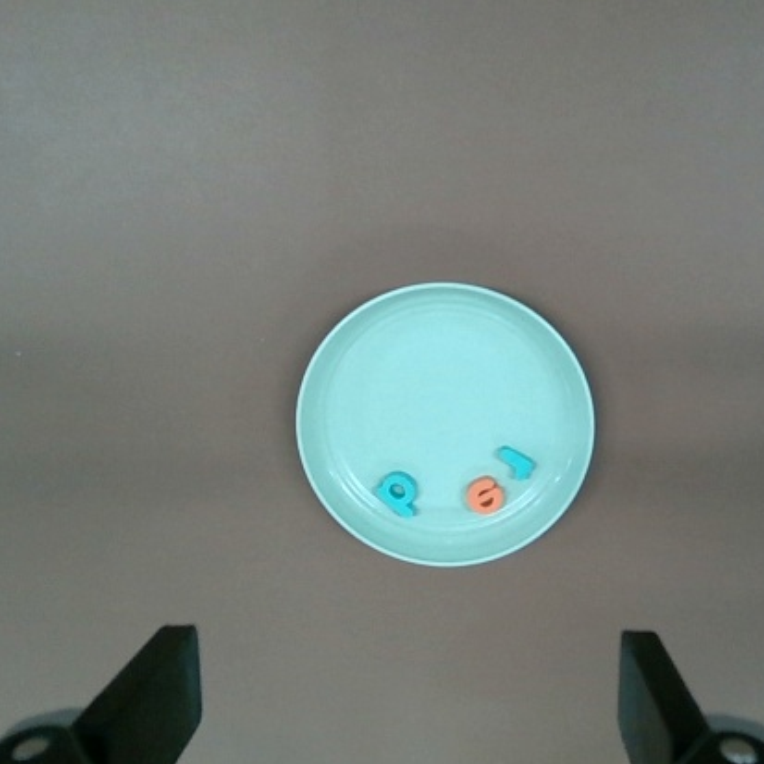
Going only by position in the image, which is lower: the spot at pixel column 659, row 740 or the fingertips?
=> the spot at pixel column 659, row 740
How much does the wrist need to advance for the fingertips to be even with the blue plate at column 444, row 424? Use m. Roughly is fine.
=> 0.33
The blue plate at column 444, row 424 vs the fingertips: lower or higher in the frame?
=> higher
